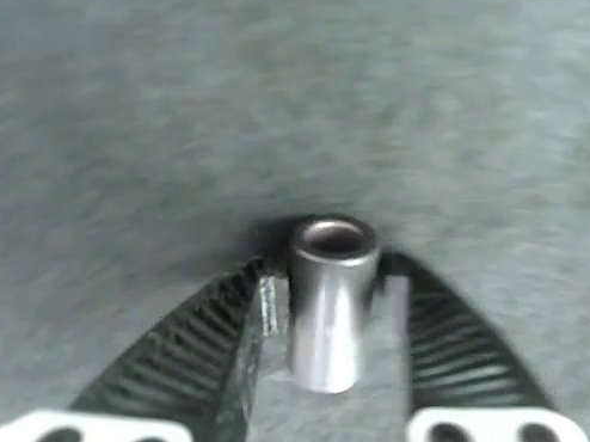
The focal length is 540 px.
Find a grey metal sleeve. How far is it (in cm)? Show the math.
Position in the image: (330, 304)
Edges: (327, 392), (337, 215)
Span in the image = sqrt((337 - 327)^2 + (392 - 215)^2) = 177 px
Real span ≈ 4.2 cm
Distance from the camera = focal length * real span / span in the image = 540 * 4.2 / 177 = 12.8 cm
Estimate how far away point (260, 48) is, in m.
0.112
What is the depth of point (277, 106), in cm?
11.7
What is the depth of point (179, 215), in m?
0.130
